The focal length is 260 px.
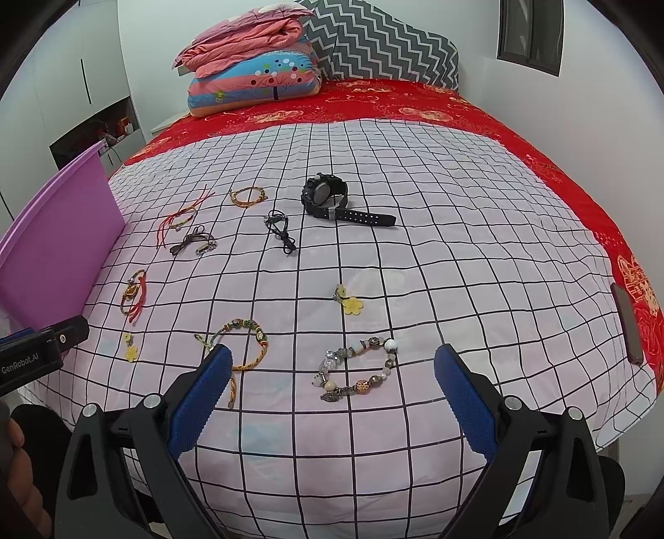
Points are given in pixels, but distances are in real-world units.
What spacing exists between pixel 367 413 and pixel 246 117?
106.9 centimetres

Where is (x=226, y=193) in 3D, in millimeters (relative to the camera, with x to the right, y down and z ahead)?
(-192, -160, 408)

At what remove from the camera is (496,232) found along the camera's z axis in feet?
1.048

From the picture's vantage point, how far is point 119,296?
0.884 ft

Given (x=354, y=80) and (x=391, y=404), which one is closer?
(x=391, y=404)

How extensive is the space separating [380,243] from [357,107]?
79.8 cm

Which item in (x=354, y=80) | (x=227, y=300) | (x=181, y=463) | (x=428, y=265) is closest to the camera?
(x=181, y=463)

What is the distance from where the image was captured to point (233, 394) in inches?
7.84

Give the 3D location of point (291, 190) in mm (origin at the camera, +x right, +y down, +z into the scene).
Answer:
(-70, -153, 400)

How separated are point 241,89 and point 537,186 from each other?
1171mm

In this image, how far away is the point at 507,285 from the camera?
0.840 feet

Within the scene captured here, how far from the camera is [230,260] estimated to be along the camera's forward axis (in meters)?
0.303

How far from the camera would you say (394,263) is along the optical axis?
291 millimetres

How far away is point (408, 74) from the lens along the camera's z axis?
123.8 cm

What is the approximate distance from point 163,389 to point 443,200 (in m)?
0.459

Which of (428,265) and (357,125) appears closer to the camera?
(428,265)

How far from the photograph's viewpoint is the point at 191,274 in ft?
0.955

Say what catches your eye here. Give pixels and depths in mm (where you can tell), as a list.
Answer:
- red cover [415,108]: 834 mm
- braided bracelet [245,342]
- dark phone [627,324]
- zigzag pillow [386,50]
- beaded bracelet [357,369]
